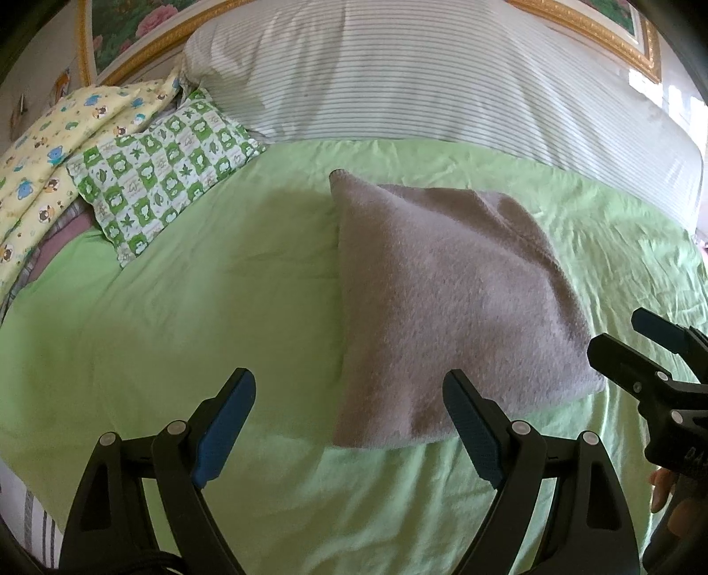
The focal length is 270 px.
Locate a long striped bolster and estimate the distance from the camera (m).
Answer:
(442, 74), 0.349 m

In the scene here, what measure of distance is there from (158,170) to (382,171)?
0.40 metres

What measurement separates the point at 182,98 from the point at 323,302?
22.03 inches

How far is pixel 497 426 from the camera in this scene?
0.07m

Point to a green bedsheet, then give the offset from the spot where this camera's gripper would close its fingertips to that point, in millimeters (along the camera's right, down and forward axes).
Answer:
(186, 309), offset (-195, -19, 156)

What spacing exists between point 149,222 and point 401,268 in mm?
431

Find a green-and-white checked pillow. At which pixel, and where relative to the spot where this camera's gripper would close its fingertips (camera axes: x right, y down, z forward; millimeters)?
(163, 173), offset (-330, -253, 238)

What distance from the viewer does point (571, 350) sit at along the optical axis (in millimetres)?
171

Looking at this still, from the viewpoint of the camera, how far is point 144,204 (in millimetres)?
354

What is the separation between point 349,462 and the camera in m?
0.18

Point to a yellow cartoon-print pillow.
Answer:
(58, 137)

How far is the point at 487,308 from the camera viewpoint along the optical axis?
19.2cm

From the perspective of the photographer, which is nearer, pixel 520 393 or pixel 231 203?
pixel 520 393

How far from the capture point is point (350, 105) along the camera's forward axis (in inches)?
16.91

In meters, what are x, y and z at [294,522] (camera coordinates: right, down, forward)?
(-0.040, 0.165, 0.148)

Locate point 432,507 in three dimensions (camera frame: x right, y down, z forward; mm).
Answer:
(60, 152, 148)

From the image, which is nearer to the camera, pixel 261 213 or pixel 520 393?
pixel 520 393

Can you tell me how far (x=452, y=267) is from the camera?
0.21 m

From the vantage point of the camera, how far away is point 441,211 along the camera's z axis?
0.29m

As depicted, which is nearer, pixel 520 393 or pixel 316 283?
pixel 520 393

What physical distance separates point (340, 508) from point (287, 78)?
0.62 metres
